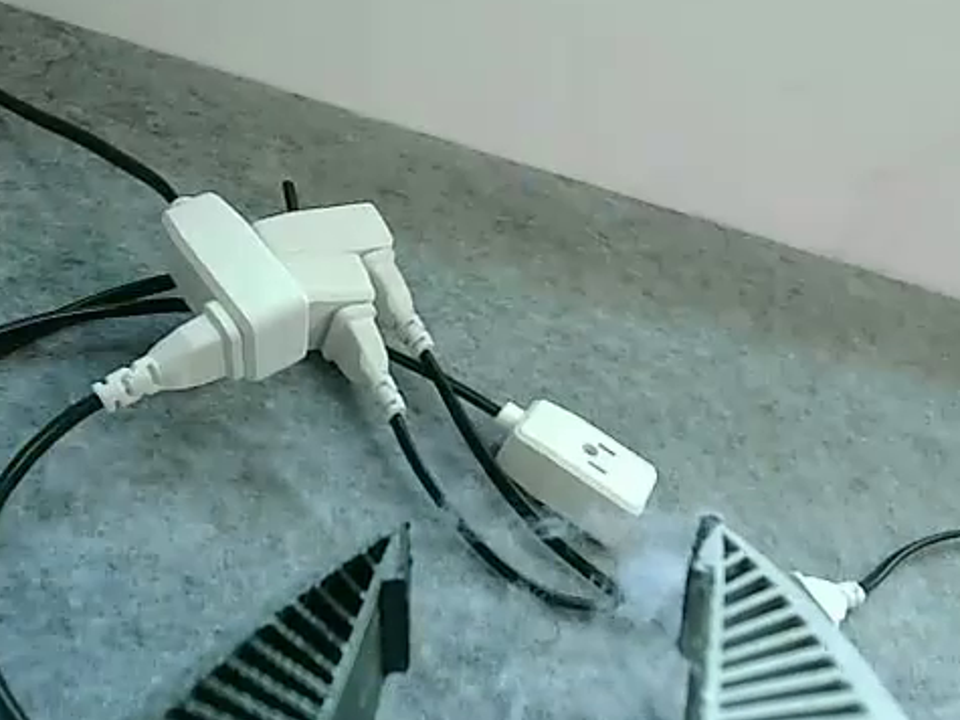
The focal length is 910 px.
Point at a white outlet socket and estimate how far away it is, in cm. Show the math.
Position in the image: (579, 462)
Edges: (497, 420), (641, 513)
Size in the image = sqrt((641 - 497)**2 + (513 - 420)**2) = 171 px
Real size ~ 5.5 cm
Distance = focal length * real size / size in the image = 910 * 5.5 / 171 = 29.3 cm
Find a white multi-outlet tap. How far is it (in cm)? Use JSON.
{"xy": [241, 284], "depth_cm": 24.9}
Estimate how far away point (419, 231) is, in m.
0.394
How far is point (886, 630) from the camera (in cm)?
32.4
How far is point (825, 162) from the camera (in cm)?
50.7
